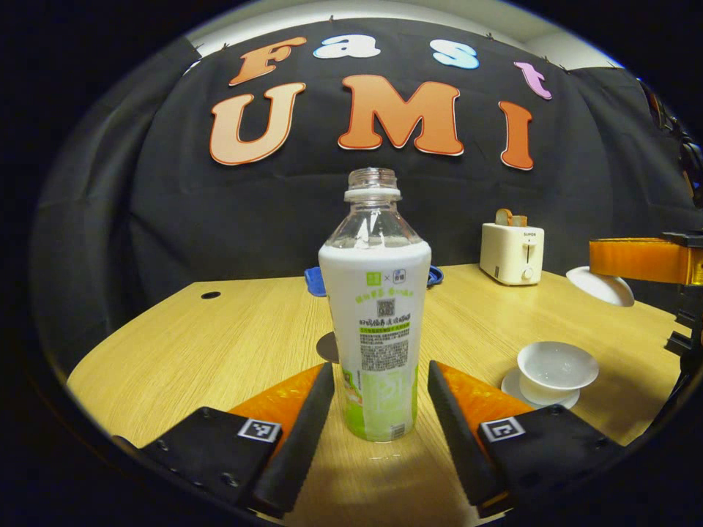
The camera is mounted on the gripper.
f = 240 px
Tell me the distance between the wooden table near (217, 344) and the white teacup near (556, 367). Use a full sentence. Answer: The Euclidean distance from the wooden table near (217, 344) to the white teacup near (556, 367) measures 40.8 centimetres.
Let me know the depth of the wooden table near (217, 344). Use a full sentence. Answer: The distance between the lens and the wooden table near (217, 344) is 27.7 centimetres.
Which one's further back, the spot at pixel (226, 332) or the spot at pixel (351, 398)? Use a full sentence. Answer: Between the spot at pixel (226, 332) and the spot at pixel (351, 398), the object deeper in the scene is the spot at pixel (226, 332).
How far from the camera would you say the spot at pixel (468, 140) is? Use a full sentence. Answer: The distance between the lens and the spot at pixel (468, 140) is 52.2 centimetres.
Distance of the spot at pixel (291, 130) from the lens? Use a full sentence. Answer: Measured from the camera, the spot at pixel (291, 130) is 50.6 centimetres away.
How far off is the spot at pixel (496, 397) from whoever took this picture? Use a full sentence. Answer: The depth at the spot at pixel (496, 397) is 7.9 centimetres.
